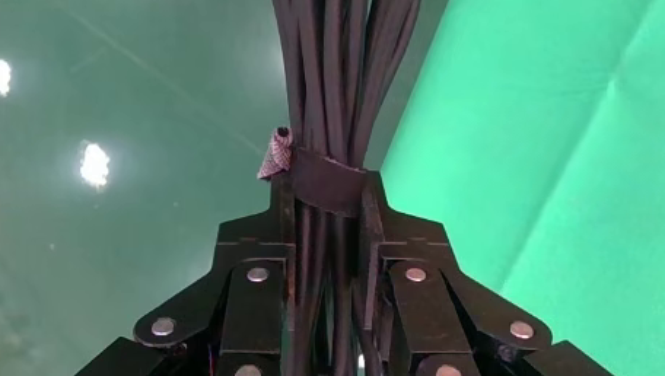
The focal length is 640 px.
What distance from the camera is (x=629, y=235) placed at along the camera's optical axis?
38.6 centimetres

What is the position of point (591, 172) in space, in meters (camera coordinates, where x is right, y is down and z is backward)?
(0.154, -0.009, -0.391)

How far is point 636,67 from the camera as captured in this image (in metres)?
0.364

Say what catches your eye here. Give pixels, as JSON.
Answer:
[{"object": "data cable", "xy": [336, 0]}]

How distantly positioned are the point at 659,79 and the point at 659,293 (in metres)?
0.125

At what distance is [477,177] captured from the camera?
43.2 centimetres

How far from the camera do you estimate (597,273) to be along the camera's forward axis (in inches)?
15.83

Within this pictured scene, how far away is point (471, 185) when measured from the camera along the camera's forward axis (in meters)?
0.436

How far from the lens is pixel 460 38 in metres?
0.419

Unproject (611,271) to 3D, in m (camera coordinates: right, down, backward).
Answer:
(0.169, 0.051, -0.397)

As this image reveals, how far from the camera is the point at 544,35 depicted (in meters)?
0.389

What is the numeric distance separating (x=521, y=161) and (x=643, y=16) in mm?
108

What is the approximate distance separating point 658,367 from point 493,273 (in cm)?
11.0

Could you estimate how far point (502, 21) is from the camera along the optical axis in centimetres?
40.1
